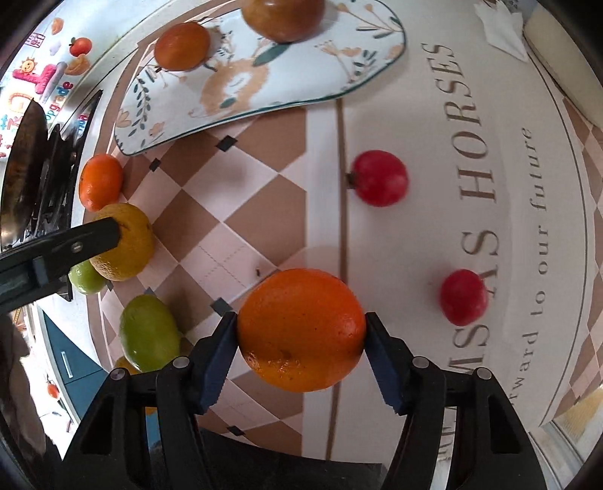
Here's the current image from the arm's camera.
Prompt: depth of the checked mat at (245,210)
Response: 14.7 cm

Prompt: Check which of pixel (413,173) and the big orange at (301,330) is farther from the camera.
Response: pixel (413,173)

